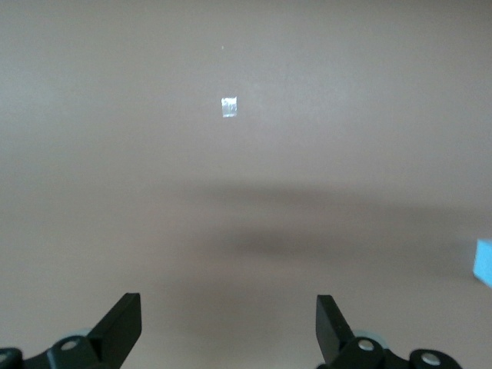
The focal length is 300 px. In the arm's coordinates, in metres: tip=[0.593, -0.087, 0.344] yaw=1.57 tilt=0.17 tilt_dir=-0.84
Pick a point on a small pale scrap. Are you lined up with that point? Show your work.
Small pale scrap: at (229, 103)
Where the gripper would land: (267, 183)
Offset right in the image ≈ -0.061 m
Offset up in the image ≈ 0.133 m
Image right, in the arm's axes = (cos(yaw), sin(yaw)) = (cos(1.57), sin(1.57)) = (0.001, 1.000)
Image up, in the arm's axes = (-sin(yaw), cos(yaw)) = (-1.000, 0.001)
Move = offset right × image right + offset up × image up = -0.061 × (0.001, 1.000) + 0.133 × (-1.000, 0.001) = (-0.133, -0.061) m
Goal = tip + move = (0.593, -0.087) + (-0.133, -0.061) = (0.460, -0.148) m
Length of the move = √((-0.133)² + (-0.061)²) = 0.146 m
Lined up (within 0.02 m)? 0.146 ≥ 0.02, so no
